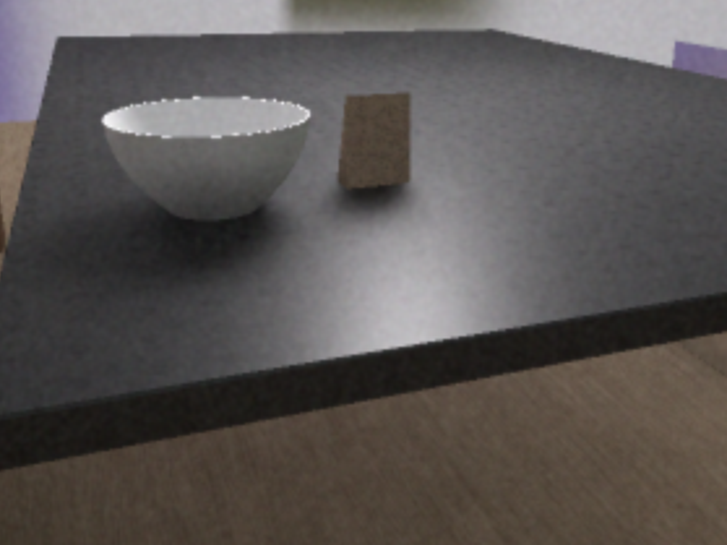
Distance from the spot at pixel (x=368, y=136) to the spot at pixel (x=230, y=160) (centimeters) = 16.6 centimetres
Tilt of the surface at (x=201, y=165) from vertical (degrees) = 19°
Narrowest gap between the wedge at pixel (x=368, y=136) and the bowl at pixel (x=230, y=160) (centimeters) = 4.0 centimetres
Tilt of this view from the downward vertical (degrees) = 68°
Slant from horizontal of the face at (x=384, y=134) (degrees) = 90°
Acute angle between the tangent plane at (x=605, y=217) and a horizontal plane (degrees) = 0°
